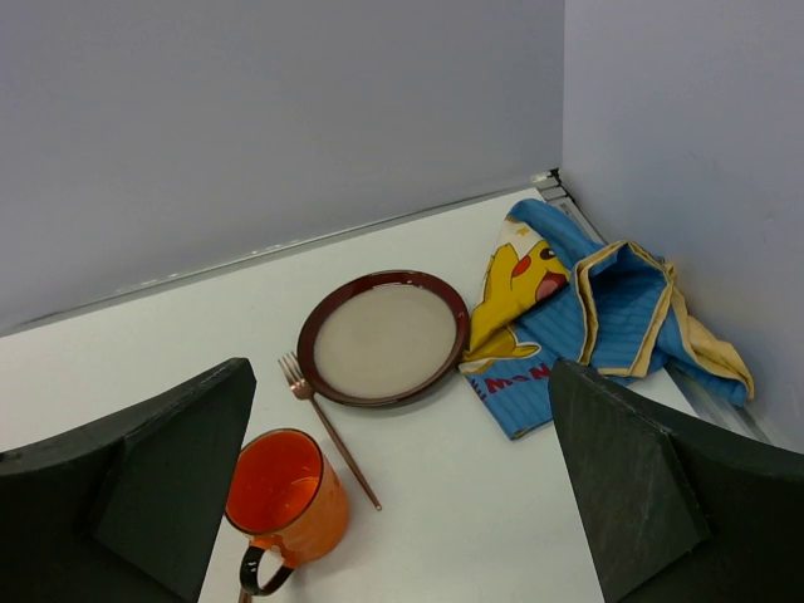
Give the pixel coordinates of a mug.
(288, 495)
Hey, is the fork at pixel (331, 426) within 0.3 meters of your fingertips right now?
No
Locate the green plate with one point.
The camera can't see the green plate from here.
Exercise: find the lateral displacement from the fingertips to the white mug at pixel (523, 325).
The camera can't see the white mug from here.
